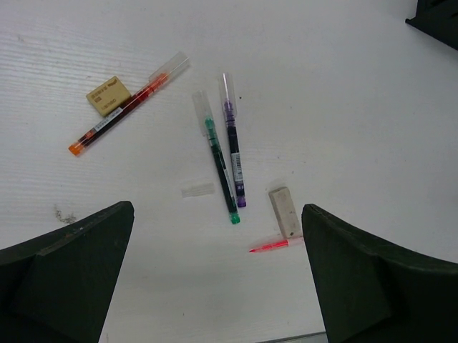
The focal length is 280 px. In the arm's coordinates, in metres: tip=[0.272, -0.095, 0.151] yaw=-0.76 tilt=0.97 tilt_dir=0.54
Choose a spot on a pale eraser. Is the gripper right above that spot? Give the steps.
Pale eraser: at (285, 211)
Going straight down, the gripper lands at: (170, 197)
Error right in the image: about 0.123 m
Error up in the image: about -0.017 m
Image right, in the arm's axes = (cos(yaw), sin(yaw)) = (cos(-0.76), sin(-0.76)) = (0.725, -0.689)
Image up, in the arm's axes = (-sin(yaw), cos(yaw)) = (0.689, 0.725)
Move = error right * image right + error up * image up = 0.123 * (0.725, -0.689) + (-0.017) * (0.689, 0.725) = (0.077, -0.097) m
Target = tip + move = (0.272, -0.095) + (0.077, -0.097) = (0.349, -0.192) m
Distance to move = sqrt(0.077^2 + (-0.097)^2) = 0.124 m
Lined up (within 0.02 m)? 0.124 >= 0.02, so no
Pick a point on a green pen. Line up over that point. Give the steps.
Green pen: at (218, 168)
Going straight down, the gripper lands at: (170, 197)
Error right in the image: about 0.047 m
Error up in the image: about 0.031 m
Image right, in the arm's axes = (cos(yaw), sin(yaw)) = (cos(-0.76), sin(-0.76)) = (0.725, -0.689)
Image up, in the arm's axes = (-sin(yaw), cos(yaw)) = (0.689, 0.725)
Move = error right * image right + error up * image up = 0.047 * (0.725, -0.689) + 0.031 * (0.689, 0.725) = (0.055, -0.010) m
Target = tip + move = (0.272, -0.095) + (0.055, -0.010) = (0.327, -0.105) m
Distance to move = sqrt(0.055^2 + (-0.010)^2) = 0.056 m
Lined up to begin with (within 0.02 m)? 0.056 >= 0.02, so no
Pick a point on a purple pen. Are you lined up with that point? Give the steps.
Purple pen: at (234, 146)
Going straight down, the gripper lands at: (170, 197)
Error right in the image: about 0.063 m
Error up in the image: about 0.053 m
Image right, in the arm's axes = (cos(yaw), sin(yaw)) = (cos(-0.76), sin(-0.76)) = (0.725, -0.689)
Image up, in the arm's axes = (-sin(yaw), cos(yaw)) = (0.689, 0.725)
Move = error right * image right + error up * image up = 0.063 * (0.725, -0.689) + 0.053 * (0.689, 0.725) = (0.082, -0.005) m
Target = tip + move = (0.272, -0.095) + (0.082, -0.005) = (0.354, -0.100) m
Distance to move = sqrt(0.082^2 + (-0.005)^2) = 0.082 m
Lined up (within 0.02 m)? 0.082 >= 0.02, so no
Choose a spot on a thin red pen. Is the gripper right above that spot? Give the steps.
Thin red pen: at (275, 245)
Going straight down, the gripper lands at: (170, 197)
Error right in the image: about 0.115 m
Error up in the image: about -0.055 m
Image right, in the arm's axes = (cos(yaw), sin(yaw)) = (cos(-0.76), sin(-0.76)) = (0.725, -0.689)
Image up, in the arm's axes = (-sin(yaw), cos(yaw)) = (0.689, 0.725)
Move = error right * image right + error up * image up = 0.115 * (0.725, -0.689) + (-0.055) * (0.689, 0.725) = (0.045, -0.119) m
Target = tip + move = (0.272, -0.095) + (0.045, -0.119) = (0.317, -0.214) m
Distance to move = sqrt(0.045^2 + (-0.119)^2) = 0.127 m
Lined up (within 0.02 m)? 0.127 >= 0.02, so no
